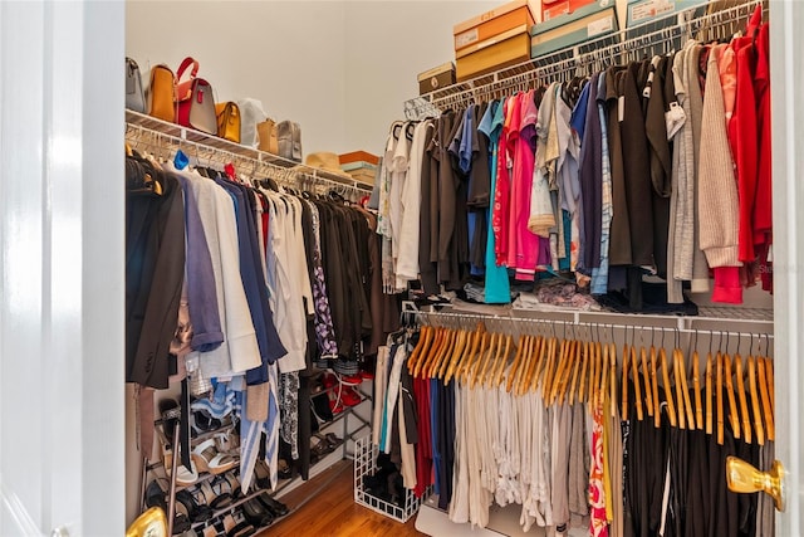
Okay, the wooden hanger at column 720, row 398 versus the wire storage basket at column 372, row 499: which one's closer to the camera?
the wooden hanger

Distance of the handbag at column 195, row 101 from the lens?
1.67 m

From the camera, how far is the red garment at column 764, row 157?
1.10 m

Estimate the true distance between the wire storage basket at column 372, row 499 and the red garment at column 764, row 157.
1.88 m

